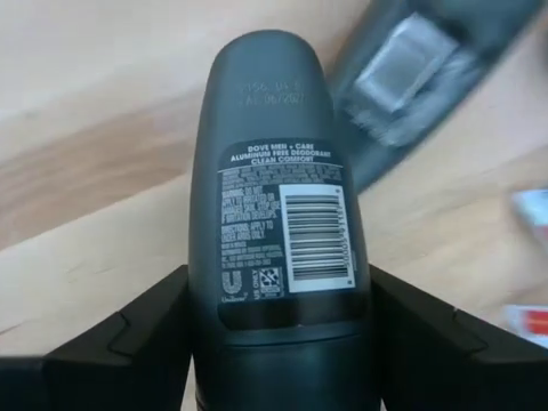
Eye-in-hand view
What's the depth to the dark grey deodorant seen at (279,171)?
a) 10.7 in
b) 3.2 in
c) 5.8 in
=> b
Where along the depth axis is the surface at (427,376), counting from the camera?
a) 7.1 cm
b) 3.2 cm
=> a
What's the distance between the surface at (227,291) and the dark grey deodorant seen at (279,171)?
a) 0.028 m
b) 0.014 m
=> a
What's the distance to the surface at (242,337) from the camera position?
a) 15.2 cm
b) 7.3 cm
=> b
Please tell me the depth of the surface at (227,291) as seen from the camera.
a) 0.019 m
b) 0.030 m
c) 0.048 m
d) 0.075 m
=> d
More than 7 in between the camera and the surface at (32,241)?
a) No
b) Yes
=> a
